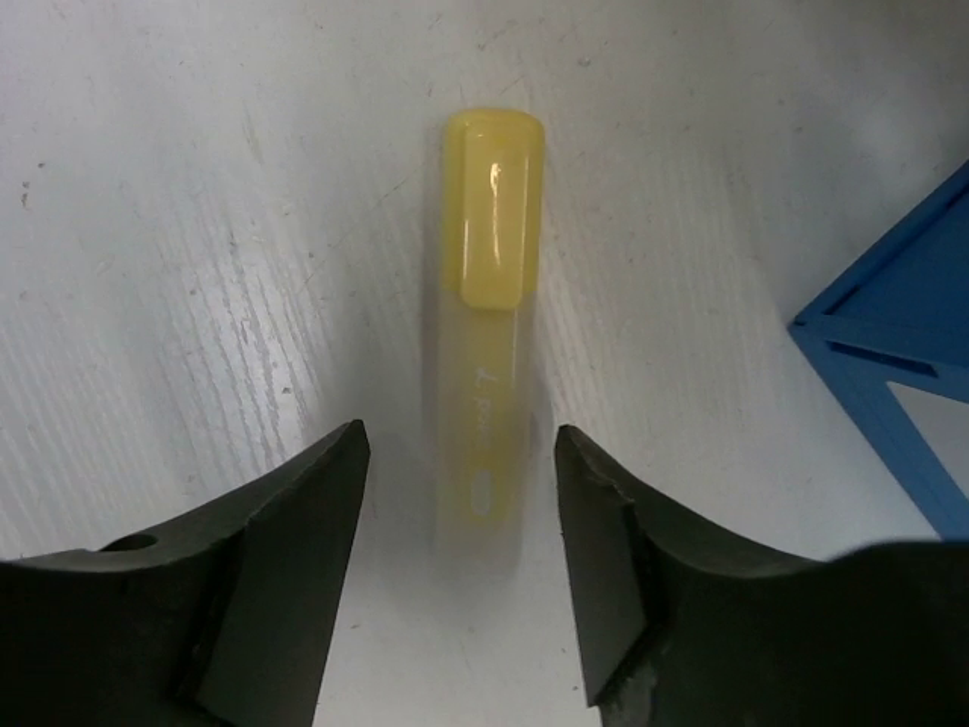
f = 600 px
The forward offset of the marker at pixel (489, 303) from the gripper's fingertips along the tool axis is 1.6 centimeters.
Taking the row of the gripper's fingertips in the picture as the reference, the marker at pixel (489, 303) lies above it.
